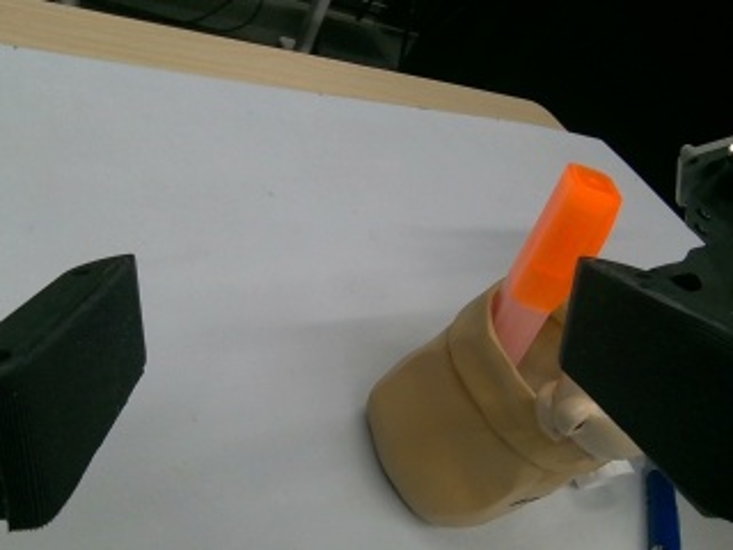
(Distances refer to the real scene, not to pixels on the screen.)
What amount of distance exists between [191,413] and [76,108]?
181 millimetres

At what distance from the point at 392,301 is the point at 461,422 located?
0.355 feet

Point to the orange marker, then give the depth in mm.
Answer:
(560, 250), 148 mm

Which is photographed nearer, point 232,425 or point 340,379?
point 232,425

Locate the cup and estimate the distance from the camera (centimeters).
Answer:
[459, 448], 17.2 centimeters

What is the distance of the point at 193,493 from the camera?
16.4 cm

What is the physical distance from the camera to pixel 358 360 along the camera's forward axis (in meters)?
0.233

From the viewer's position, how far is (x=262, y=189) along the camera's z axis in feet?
0.912

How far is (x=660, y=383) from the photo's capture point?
3.23 inches

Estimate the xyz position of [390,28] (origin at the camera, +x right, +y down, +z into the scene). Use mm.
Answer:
(103, -1096, 2223)

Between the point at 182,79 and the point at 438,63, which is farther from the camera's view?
the point at 438,63

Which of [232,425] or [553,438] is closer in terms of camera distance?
[553,438]

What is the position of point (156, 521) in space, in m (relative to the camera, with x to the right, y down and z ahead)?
(-0.067, 0.079, 0.153)

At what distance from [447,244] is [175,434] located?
210 millimetres

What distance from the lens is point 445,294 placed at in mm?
293

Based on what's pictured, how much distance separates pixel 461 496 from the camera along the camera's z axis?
17.6cm

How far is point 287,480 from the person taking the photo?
182mm

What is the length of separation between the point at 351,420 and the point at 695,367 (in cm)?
15.3

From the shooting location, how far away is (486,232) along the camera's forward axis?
35.8cm
